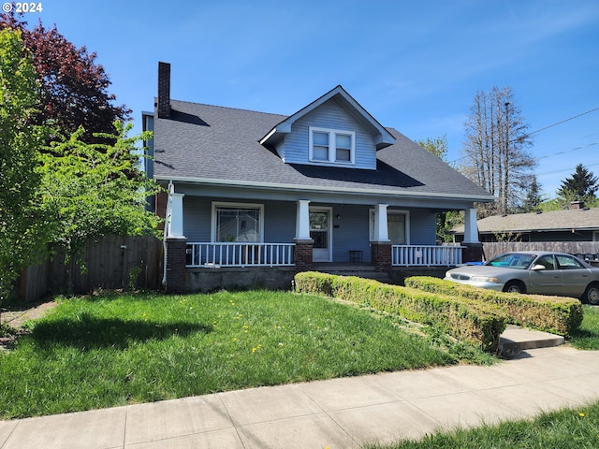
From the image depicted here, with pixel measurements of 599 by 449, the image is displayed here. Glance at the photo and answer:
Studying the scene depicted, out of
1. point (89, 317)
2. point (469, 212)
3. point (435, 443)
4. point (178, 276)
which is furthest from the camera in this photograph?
point (469, 212)

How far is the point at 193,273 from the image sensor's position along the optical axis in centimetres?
1123

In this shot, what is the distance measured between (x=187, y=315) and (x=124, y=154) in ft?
18.5

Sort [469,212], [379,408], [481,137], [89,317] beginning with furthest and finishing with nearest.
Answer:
1. [481,137]
2. [469,212]
3. [89,317]
4. [379,408]

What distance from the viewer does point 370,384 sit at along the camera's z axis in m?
4.64

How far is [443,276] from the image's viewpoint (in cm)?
1419

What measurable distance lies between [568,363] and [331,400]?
4030mm

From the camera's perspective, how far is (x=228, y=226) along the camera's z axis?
1398 centimetres

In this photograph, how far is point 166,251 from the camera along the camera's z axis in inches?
431

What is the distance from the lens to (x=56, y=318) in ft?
22.4

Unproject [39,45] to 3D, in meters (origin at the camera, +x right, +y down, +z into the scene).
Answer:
(-12.79, -8.82, 18.98)

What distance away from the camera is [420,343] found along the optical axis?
19.8 ft

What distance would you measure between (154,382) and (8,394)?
54.6 inches

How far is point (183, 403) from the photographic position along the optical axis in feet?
13.1

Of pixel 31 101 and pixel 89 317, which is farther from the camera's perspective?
pixel 89 317

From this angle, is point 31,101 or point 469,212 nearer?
point 31,101

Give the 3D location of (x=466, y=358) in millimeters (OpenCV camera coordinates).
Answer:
(2472, 1988, 5707)

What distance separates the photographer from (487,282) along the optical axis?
10.3m

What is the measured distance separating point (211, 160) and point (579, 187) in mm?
56863

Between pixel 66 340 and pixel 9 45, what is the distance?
4244mm

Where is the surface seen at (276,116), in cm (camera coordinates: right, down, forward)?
(-109, -515, 1836)

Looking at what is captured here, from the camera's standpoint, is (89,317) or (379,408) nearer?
(379,408)

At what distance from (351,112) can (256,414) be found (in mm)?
13067
